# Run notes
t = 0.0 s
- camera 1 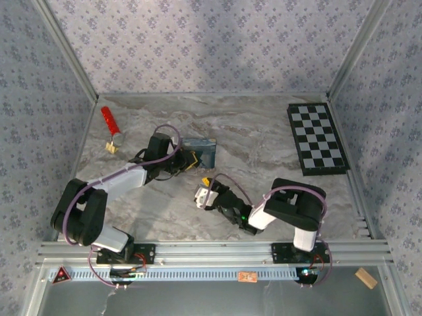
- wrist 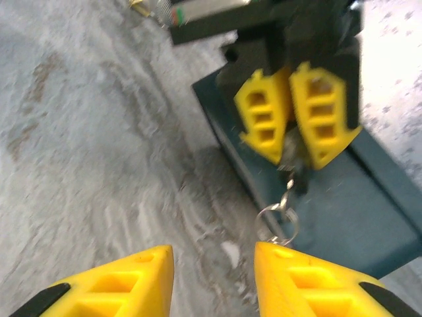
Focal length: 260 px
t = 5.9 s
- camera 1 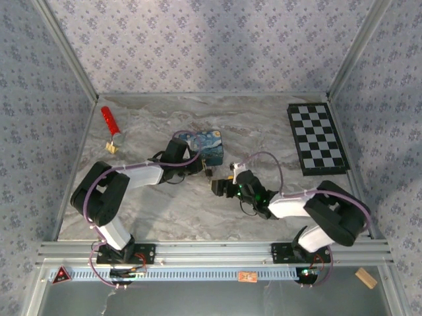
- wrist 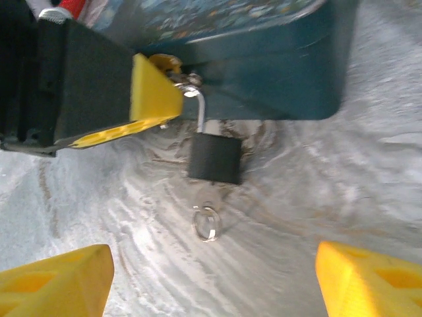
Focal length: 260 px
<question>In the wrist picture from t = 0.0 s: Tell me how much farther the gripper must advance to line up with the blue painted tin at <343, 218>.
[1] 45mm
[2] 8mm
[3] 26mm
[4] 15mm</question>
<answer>[1] 45mm</answer>
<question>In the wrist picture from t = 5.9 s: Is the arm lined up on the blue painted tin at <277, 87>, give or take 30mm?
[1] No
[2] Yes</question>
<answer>[1] No</answer>
